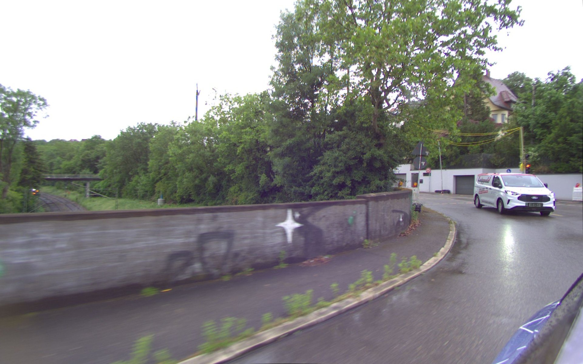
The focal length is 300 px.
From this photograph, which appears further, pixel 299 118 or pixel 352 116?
pixel 299 118

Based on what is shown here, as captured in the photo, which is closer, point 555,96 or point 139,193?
point 555,96

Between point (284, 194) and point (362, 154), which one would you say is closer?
point (362, 154)

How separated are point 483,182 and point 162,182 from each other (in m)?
52.4

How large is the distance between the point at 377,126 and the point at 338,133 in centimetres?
199

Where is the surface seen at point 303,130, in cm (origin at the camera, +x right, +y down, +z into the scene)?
(97, -287, 1859)

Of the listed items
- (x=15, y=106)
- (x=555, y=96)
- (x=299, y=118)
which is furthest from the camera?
(x=15, y=106)

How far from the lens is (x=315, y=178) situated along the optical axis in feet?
61.0

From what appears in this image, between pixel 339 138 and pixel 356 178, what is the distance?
2240 mm

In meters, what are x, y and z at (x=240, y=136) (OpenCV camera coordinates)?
(-4.60, -3.98, 29.71)

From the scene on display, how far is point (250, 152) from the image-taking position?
28.3 meters

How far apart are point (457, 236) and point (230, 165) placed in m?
23.8

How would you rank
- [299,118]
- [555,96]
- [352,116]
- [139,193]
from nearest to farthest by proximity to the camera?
[352,116]
[299,118]
[555,96]
[139,193]

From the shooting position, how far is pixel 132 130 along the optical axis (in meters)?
70.8

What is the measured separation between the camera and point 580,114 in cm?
2374

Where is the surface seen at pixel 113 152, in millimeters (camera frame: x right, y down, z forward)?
(-40731, -5819, 70387)

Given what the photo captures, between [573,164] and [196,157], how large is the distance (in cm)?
4113

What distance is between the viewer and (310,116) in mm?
18367

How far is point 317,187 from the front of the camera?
17688 mm

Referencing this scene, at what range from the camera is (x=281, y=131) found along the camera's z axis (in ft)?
72.5

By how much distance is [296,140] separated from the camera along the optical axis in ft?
59.7

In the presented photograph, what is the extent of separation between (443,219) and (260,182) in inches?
619

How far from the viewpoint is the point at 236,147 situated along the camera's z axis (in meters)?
31.5
